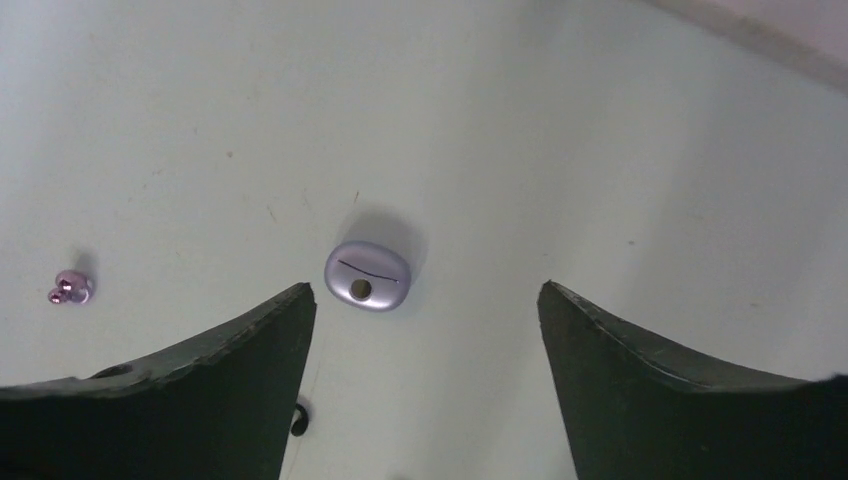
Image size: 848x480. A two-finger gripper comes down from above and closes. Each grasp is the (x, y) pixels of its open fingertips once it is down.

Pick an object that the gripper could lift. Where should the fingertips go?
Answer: [[31, 305], [107, 267]]

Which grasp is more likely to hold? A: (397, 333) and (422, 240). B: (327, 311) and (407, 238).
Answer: B

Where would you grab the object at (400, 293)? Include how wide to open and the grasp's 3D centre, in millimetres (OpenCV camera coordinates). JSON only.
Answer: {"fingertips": [[353, 319], [383, 231]], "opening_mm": 71, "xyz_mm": [-45, 25, 331]}

